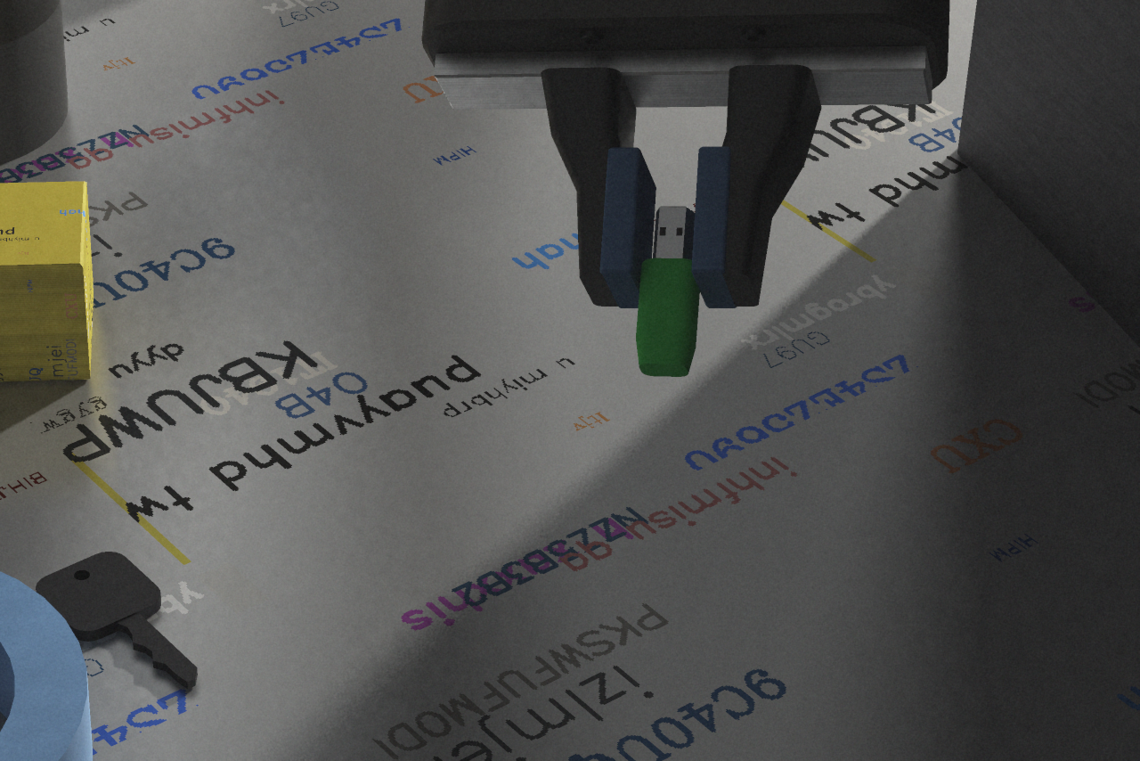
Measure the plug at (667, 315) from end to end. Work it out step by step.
Actual size: about 3.6 cm
Edge pixels: (663, 376), (675, 207)
Apparent size = sqrt((675 - 663)^2 + (376 - 207)^2) = 169 px
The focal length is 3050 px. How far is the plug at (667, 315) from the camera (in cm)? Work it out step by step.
Depth = focal length * actual size / apparent size = 3050 * 3.6 / 169 = 65.0 cm
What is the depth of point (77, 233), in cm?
82.4
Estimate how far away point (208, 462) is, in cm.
80.5
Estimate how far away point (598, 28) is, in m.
0.632
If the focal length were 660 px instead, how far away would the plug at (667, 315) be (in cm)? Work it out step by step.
Depth = focal length * actual size / apparent size = 660 * 3.6 / 169 = 14.1 cm
